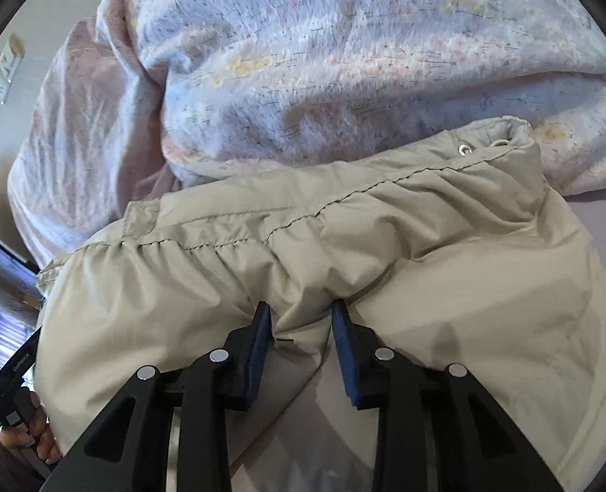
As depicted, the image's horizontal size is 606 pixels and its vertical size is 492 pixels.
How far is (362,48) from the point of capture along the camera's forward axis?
105mm

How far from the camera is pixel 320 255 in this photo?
0.363ft

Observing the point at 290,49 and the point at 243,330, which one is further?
the point at 290,49

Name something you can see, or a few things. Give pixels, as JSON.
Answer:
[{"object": "metal eyelet", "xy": [465, 149]}]

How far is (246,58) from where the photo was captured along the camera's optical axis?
0.13 meters

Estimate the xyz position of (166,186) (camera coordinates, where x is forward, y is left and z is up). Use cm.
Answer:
(21.4, 13.6, 5.9)

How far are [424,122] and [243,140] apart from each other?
0.426ft

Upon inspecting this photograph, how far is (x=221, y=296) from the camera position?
11.2 cm

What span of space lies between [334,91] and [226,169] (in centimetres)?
9.8

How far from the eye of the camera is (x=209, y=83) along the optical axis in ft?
0.45

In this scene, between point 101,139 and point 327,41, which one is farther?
point 101,139

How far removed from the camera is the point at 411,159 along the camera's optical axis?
0.424 ft

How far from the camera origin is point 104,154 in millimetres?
184

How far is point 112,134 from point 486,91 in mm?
323

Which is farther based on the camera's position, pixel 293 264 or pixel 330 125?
pixel 330 125

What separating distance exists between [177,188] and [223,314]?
16.8cm

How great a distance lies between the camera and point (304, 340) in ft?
0.37

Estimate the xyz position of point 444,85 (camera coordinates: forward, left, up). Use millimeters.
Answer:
(105, -84, 95)
